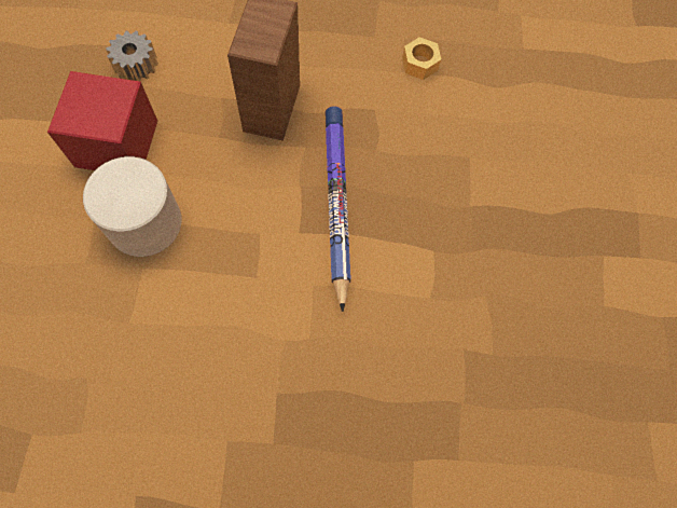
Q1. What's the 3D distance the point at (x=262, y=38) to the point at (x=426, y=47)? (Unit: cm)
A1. 11

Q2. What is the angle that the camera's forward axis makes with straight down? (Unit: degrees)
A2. 21

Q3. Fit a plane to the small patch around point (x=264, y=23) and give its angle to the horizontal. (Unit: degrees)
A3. 0

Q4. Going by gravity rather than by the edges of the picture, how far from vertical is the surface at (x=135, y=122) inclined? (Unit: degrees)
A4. 0

